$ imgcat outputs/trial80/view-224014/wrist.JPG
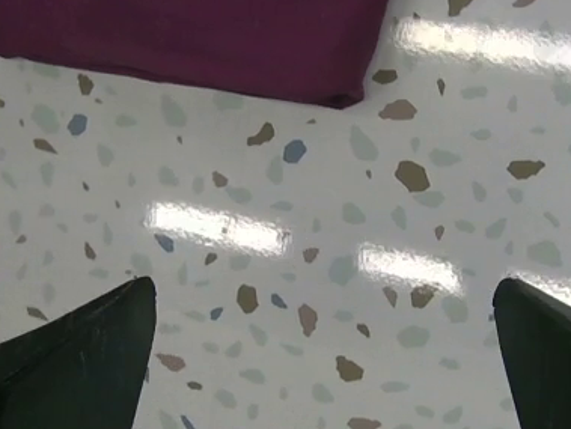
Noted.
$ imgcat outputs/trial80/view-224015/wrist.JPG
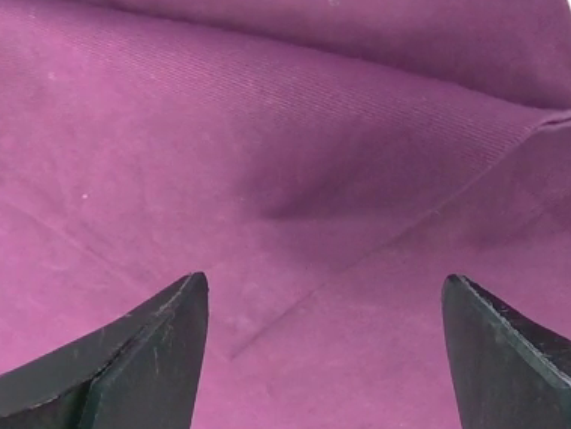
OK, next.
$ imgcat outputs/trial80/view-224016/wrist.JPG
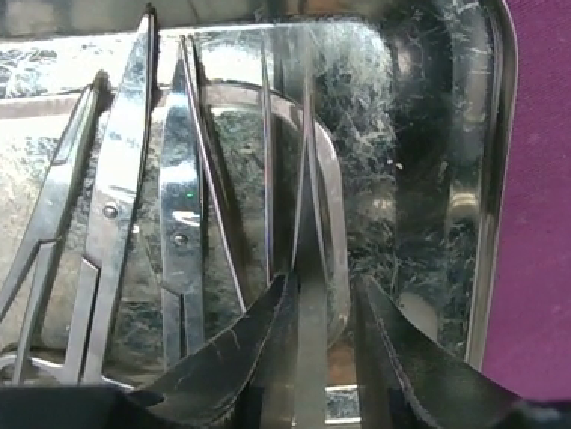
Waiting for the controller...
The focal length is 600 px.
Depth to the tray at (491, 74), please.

12.2 centimetres

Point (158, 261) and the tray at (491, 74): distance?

9.4 centimetres

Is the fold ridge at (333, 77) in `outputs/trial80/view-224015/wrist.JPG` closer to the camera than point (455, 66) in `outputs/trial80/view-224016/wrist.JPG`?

no

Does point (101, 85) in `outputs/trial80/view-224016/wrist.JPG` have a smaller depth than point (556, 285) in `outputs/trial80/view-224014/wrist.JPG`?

yes

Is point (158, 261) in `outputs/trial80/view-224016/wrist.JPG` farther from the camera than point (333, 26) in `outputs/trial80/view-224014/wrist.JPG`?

no

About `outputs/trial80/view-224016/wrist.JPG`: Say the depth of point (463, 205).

14.2 centimetres

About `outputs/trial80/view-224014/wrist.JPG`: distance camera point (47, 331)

10.7 centimetres

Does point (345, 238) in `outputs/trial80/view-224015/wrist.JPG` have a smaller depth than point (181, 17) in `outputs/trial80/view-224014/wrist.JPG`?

yes

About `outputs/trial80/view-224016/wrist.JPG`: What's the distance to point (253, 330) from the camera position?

10.5 centimetres

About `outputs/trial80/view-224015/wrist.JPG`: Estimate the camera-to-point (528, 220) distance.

15.4 centimetres

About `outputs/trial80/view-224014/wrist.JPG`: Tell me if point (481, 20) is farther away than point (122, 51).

no

